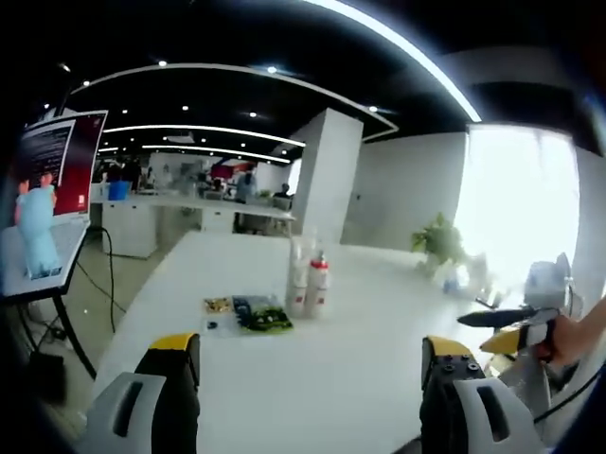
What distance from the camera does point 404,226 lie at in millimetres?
2743

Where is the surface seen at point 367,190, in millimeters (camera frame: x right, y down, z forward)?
(1020, -1037, 3480)

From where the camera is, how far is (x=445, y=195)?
2169 millimetres

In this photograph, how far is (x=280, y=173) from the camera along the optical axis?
526.1 centimetres

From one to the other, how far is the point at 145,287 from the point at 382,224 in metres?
3.205

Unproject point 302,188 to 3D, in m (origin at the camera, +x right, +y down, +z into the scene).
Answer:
(-0.150, -0.907, 3.020)

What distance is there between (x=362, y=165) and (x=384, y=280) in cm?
340.1

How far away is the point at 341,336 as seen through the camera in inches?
15.94

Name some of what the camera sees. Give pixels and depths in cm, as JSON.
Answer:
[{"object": "white red-labelled bottles", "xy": [310, 286], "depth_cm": 44.3}]

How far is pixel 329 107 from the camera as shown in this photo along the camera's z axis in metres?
2.761

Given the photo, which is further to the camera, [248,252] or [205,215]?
[205,215]

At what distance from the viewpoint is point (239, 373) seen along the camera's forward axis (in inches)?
9.98

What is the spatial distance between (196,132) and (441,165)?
5559 millimetres

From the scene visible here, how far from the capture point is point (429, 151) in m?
2.356

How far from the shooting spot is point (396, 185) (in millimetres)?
2916

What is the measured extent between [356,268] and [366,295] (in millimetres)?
288

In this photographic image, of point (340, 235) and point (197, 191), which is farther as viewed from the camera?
point (197, 191)

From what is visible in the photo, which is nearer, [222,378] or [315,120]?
[222,378]
